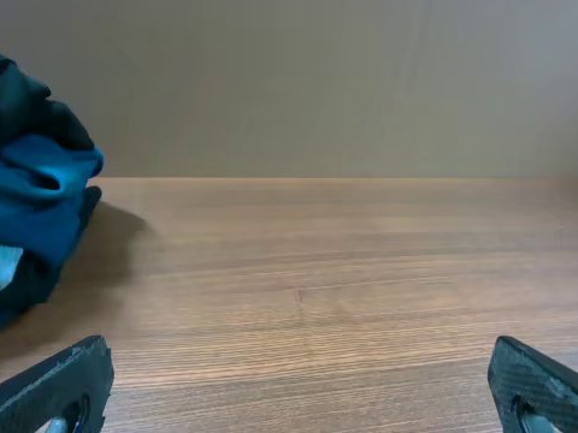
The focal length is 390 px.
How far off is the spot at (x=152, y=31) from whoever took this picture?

49.7 centimeters

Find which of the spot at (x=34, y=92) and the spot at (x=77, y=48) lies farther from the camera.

The spot at (x=77, y=48)

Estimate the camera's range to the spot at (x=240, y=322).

34.7 centimeters

